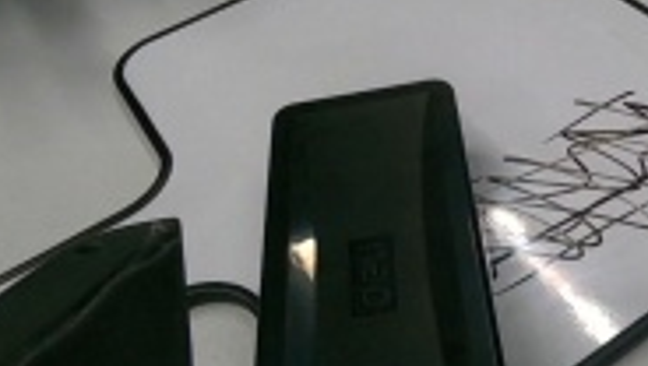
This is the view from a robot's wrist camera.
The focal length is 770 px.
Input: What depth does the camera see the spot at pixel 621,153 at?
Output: Along the camera's viewing axis, the spot at pixel 621,153 is 0.209 metres out.
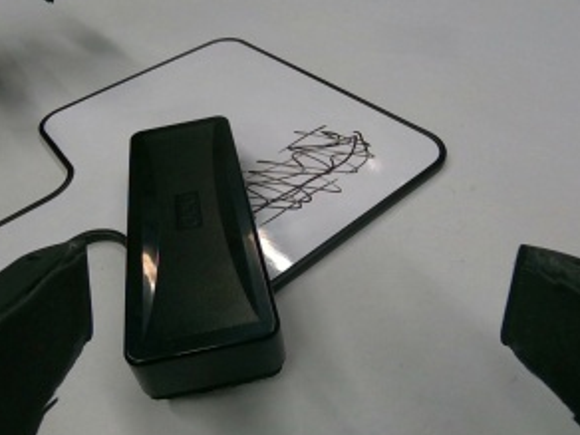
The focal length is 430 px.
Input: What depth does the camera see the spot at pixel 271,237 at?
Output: Along the camera's viewing axis, the spot at pixel 271,237 is 0.196 metres out.
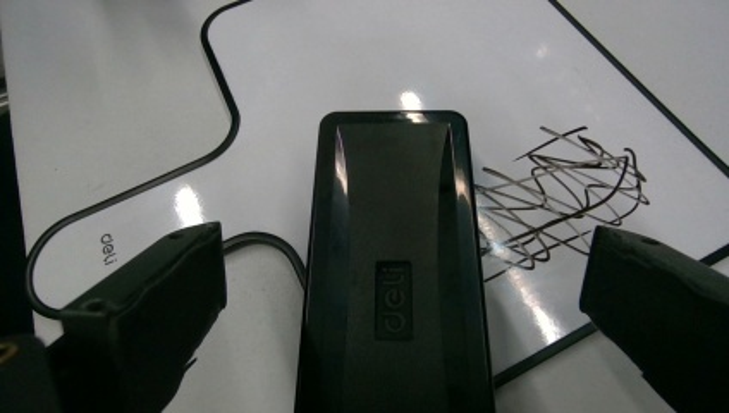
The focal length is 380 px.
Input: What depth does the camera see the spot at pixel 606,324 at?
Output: Along the camera's viewing axis, the spot at pixel 606,324 is 0.082 metres out.
